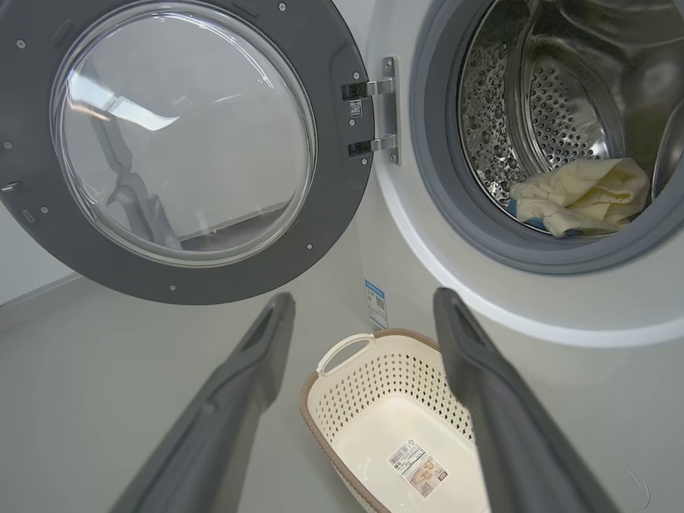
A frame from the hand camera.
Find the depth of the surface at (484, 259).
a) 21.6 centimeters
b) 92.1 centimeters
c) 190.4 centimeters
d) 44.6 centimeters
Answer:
d
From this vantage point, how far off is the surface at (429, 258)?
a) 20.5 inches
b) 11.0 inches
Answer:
a
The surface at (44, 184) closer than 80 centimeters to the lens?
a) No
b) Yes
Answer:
b
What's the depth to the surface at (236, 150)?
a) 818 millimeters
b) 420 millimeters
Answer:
b
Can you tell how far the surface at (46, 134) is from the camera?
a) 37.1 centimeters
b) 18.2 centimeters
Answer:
a
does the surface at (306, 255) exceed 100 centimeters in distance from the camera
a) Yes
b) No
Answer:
b
